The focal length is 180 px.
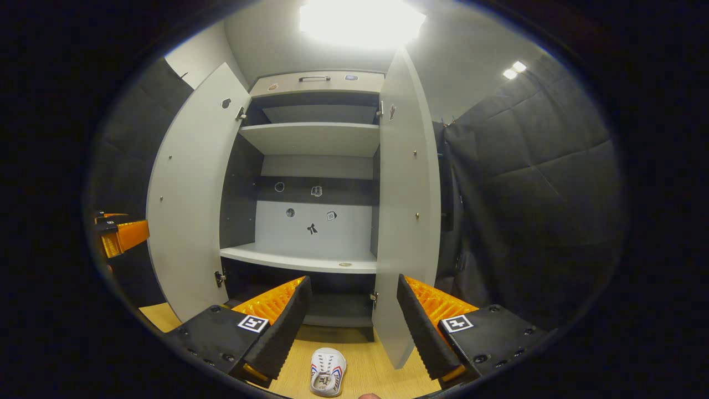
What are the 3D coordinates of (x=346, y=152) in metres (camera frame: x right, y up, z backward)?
(-0.033, 0.232, -0.688)

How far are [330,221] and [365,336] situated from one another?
0.516 metres

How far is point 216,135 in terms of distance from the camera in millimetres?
345

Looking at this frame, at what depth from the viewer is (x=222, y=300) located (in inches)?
13.57

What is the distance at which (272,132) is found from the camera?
49.4 cm

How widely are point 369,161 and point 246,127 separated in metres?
0.514

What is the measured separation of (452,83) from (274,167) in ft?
4.610

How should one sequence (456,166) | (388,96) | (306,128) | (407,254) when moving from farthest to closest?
(456,166) > (306,128) > (388,96) > (407,254)

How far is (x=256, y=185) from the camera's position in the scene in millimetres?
660

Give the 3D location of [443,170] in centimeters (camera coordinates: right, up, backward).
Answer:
(59.3, 24.7, -106.5)

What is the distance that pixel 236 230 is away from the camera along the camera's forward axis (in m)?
0.522

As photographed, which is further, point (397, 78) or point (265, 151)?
point (265, 151)

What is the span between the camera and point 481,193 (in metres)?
0.797

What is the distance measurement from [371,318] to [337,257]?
0.265m

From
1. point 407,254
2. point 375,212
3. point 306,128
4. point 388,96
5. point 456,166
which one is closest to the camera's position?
point 407,254

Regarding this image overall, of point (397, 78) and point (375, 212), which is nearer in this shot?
point (397, 78)

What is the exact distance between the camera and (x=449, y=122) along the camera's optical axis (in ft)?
3.591

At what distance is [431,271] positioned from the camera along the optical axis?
0.176 m

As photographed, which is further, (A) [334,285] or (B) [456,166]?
(B) [456,166]

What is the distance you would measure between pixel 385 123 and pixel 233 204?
0.553 metres

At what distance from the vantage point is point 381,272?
373 millimetres

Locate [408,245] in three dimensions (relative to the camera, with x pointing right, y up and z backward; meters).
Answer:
(0.078, -0.069, -0.242)

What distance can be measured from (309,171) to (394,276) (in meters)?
0.586
